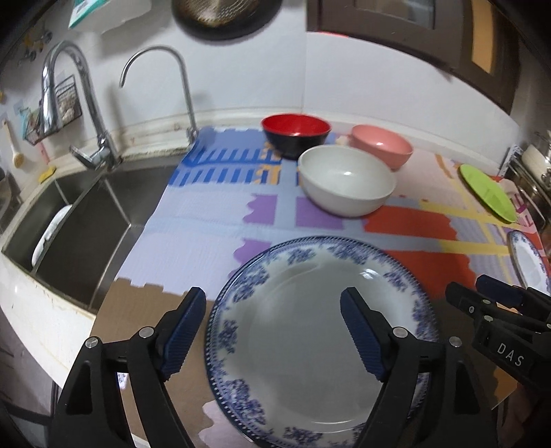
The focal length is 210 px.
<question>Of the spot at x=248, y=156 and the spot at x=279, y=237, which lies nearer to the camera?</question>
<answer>the spot at x=279, y=237</answer>
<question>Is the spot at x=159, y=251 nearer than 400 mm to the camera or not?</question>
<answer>yes</answer>
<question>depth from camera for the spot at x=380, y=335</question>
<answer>around 69 mm</answer>
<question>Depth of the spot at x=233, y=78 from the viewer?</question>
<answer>around 356 mm</answer>
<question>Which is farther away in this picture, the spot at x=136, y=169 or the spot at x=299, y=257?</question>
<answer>the spot at x=136, y=169</answer>
